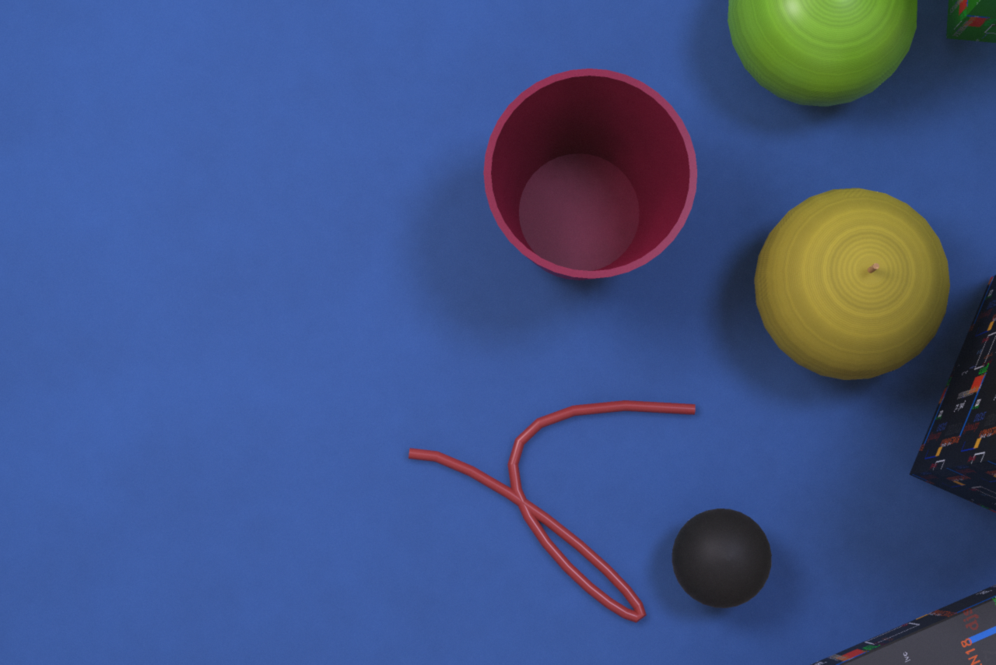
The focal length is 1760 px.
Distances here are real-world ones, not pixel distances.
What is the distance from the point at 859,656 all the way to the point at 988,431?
12.1cm

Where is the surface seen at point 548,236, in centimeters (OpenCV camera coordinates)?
(2.3, -4.3, 79.5)

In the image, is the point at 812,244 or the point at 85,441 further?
the point at 85,441

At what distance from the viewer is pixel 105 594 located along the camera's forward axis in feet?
2.553

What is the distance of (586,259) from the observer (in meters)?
0.794

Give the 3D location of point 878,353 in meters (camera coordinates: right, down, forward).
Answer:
(0.158, 0.009, 0.732)

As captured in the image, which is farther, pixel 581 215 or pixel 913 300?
pixel 581 215

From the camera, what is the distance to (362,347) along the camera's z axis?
79.3 cm

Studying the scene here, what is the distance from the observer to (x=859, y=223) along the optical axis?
728mm

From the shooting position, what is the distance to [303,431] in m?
0.788

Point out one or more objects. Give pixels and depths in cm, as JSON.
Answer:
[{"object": "ball", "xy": [721, 557], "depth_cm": 74.0}]

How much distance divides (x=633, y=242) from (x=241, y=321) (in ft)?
0.590

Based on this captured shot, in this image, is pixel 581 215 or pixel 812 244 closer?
pixel 812 244

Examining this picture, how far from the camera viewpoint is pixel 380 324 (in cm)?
79.4

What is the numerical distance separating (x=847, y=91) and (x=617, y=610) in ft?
0.810

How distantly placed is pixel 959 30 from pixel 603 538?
0.281 metres

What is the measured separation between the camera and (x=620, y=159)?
31.09 inches

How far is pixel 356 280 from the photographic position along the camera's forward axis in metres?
0.796
